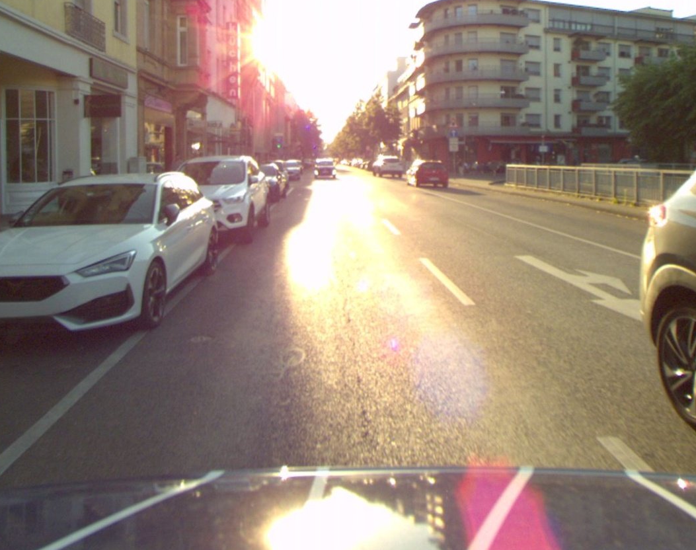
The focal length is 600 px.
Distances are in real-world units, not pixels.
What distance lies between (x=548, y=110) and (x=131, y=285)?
65.6m

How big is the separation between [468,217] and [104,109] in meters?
10.2

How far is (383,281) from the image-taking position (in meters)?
8.26

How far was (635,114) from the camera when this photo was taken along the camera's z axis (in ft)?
110

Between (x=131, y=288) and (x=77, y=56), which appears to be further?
(x=77, y=56)

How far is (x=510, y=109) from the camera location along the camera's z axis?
202 ft

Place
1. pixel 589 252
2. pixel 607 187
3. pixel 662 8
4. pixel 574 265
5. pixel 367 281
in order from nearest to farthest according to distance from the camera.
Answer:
1. pixel 367 281
2. pixel 574 265
3. pixel 589 252
4. pixel 607 187
5. pixel 662 8

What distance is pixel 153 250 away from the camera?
579 cm

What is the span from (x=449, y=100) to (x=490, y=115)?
4438mm

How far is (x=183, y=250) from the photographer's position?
6.80m

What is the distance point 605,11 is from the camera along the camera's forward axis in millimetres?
65175

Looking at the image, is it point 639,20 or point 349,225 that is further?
point 639,20

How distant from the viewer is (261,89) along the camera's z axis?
56.0 meters

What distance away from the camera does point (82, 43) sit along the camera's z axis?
14.3 meters

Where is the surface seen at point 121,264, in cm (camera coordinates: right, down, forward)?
(-199, -10, 527)

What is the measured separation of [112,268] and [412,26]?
74.4m

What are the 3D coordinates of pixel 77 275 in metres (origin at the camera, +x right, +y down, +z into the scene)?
(-2.26, 0.00, 5.01)

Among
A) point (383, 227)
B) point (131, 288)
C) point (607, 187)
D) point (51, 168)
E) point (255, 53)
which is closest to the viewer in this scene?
point (131, 288)

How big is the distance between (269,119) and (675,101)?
150ft

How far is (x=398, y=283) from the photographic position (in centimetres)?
813

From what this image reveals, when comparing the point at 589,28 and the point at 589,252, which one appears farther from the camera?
the point at 589,28

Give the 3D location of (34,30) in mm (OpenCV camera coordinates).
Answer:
(-6746, -5197, 11944)

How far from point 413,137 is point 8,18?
65.6 meters
